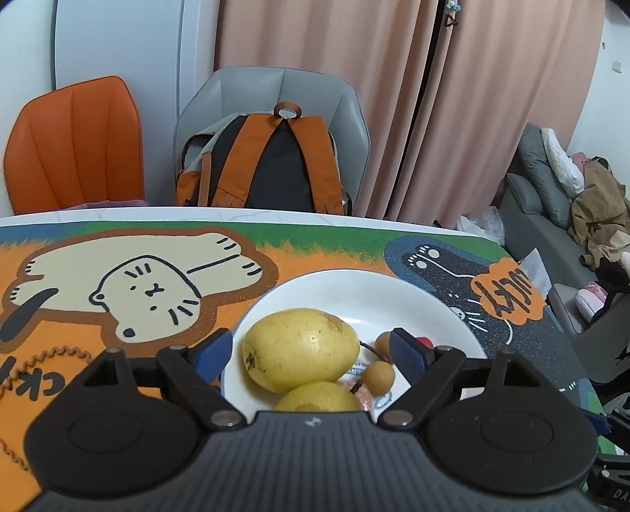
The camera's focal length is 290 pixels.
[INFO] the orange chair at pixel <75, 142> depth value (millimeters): 616
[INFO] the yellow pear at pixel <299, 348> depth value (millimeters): 167
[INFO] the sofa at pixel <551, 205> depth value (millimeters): 1388
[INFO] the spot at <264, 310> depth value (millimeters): 220
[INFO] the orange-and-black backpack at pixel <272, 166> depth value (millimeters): 578
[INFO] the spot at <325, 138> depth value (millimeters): 597
